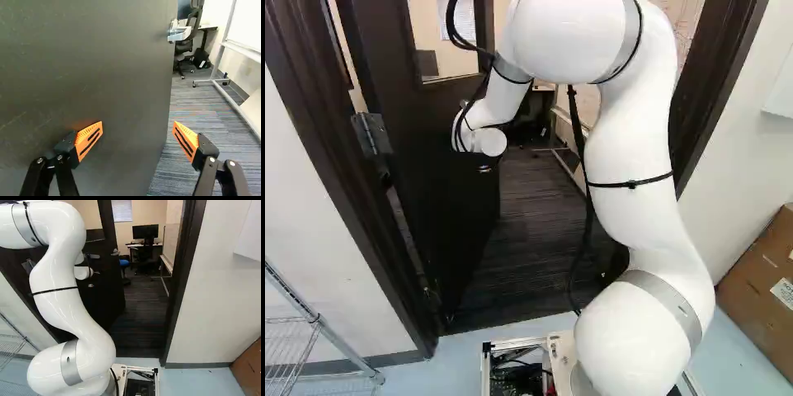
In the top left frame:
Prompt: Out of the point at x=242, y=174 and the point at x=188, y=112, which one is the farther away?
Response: point at x=188, y=112

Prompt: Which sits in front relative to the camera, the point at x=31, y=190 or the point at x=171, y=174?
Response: point at x=31, y=190

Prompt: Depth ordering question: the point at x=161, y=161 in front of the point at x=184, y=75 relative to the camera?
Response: Yes.

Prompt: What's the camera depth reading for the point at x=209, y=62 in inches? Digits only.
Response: 83.1

